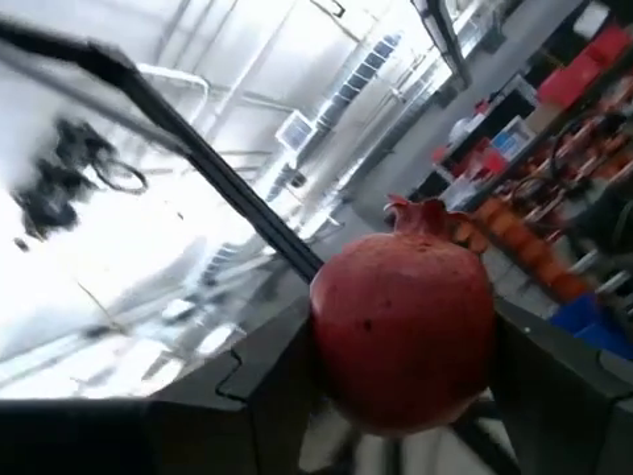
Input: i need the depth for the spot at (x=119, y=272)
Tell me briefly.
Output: 3.63 m or so.
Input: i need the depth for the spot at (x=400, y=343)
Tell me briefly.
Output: 0.08 m or so.
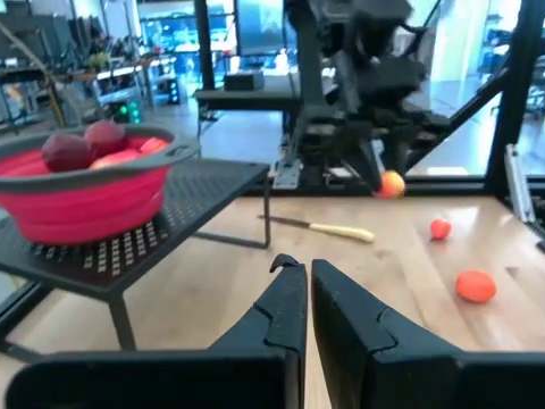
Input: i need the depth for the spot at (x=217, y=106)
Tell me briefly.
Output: 1.23 m or so.
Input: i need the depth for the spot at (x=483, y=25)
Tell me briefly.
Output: 4.47 m or so.
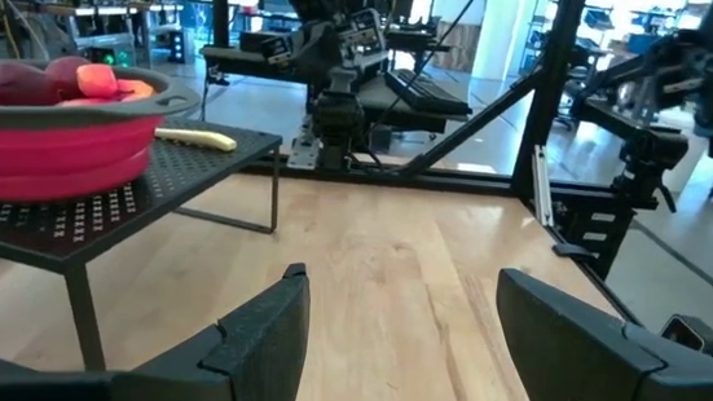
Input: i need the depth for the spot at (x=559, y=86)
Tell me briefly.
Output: 0.70 m or so.
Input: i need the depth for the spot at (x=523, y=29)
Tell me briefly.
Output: 4.67 m or so.
